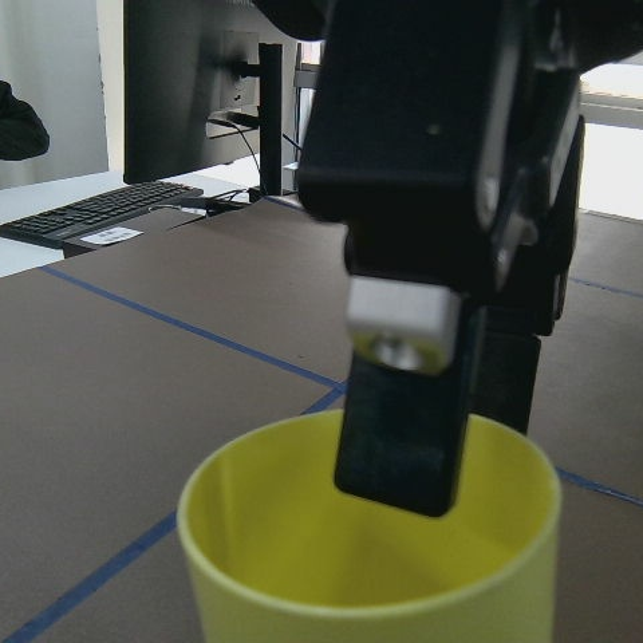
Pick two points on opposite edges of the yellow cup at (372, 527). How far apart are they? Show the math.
Physical span ≈ 7.0 cm
Endpoints: (178, 527), (556, 527)
Span in the image = 556 − 178 = 378 px
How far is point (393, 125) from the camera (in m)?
0.094
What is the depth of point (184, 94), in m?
0.927
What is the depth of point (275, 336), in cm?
57.2
